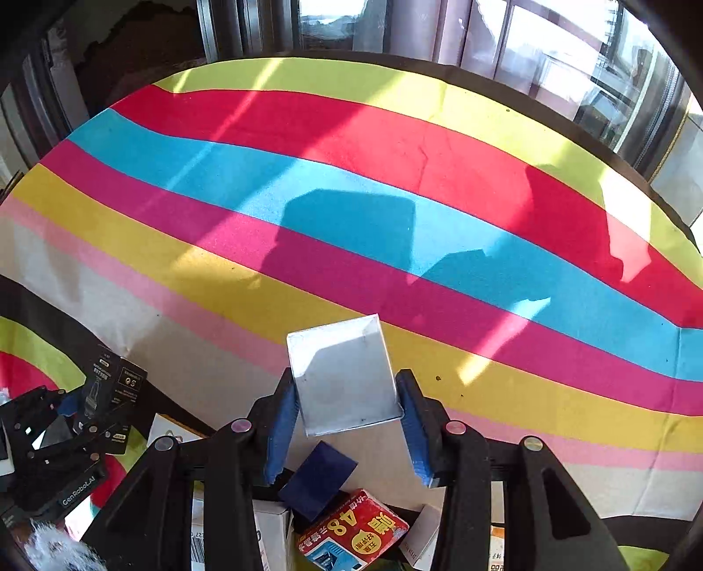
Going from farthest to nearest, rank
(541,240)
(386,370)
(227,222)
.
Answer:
(227,222)
(541,240)
(386,370)

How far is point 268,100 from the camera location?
18.8 centimetres

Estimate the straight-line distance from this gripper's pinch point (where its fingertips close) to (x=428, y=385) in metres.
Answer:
0.085

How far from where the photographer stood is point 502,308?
19.0 cm

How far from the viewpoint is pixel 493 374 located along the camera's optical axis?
185 millimetres

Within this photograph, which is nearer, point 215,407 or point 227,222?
point 215,407

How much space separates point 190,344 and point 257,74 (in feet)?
0.837

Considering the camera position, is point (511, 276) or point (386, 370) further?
point (511, 276)

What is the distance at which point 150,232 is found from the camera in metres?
0.212

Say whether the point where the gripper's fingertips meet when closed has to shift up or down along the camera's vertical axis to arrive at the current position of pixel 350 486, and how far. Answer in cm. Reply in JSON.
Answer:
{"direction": "down", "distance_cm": 9.3}

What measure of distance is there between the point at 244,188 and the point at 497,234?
211 millimetres

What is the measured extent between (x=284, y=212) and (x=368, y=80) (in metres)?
0.133

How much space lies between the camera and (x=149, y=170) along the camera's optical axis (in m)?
0.210

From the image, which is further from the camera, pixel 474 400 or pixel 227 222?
pixel 227 222

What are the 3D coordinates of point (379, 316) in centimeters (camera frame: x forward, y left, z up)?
(20.1, -2.4, -1.3)

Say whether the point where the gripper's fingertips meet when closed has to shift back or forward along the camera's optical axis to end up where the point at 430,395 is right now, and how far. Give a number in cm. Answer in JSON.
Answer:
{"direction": "forward", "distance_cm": 5.4}

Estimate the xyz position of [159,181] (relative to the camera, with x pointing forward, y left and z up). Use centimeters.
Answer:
(21.1, 19.4, 12.2)

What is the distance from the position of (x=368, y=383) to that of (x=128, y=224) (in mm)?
287

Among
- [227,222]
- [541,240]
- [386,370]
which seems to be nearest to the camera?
[386,370]

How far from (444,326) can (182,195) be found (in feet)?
0.859

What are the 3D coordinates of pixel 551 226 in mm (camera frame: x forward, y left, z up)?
(169, -167, 60)

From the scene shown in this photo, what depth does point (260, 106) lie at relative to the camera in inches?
7.49

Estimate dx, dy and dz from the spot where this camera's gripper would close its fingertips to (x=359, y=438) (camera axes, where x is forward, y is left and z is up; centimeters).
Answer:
(4.2, -0.8, -6.1)

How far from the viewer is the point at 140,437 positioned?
157 millimetres

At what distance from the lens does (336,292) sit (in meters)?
0.205

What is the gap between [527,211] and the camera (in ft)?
0.564

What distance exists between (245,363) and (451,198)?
200 millimetres
